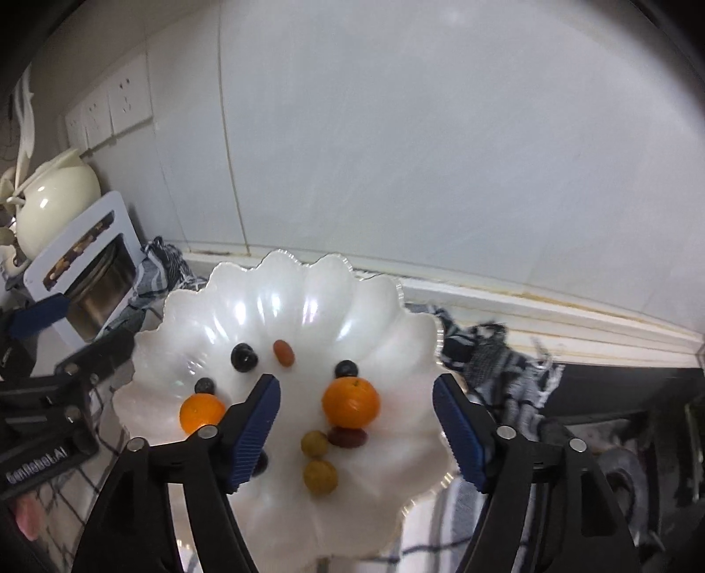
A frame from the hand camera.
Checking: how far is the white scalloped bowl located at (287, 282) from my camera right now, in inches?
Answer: 11.1 in.
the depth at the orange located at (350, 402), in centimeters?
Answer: 19.7 cm.
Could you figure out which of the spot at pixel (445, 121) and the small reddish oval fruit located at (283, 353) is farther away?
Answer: The small reddish oval fruit located at (283, 353).
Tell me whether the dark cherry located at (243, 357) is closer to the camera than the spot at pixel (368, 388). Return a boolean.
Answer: False
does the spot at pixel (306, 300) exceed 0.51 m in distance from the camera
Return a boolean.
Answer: False
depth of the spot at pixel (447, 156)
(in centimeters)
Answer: 20.2 cm.
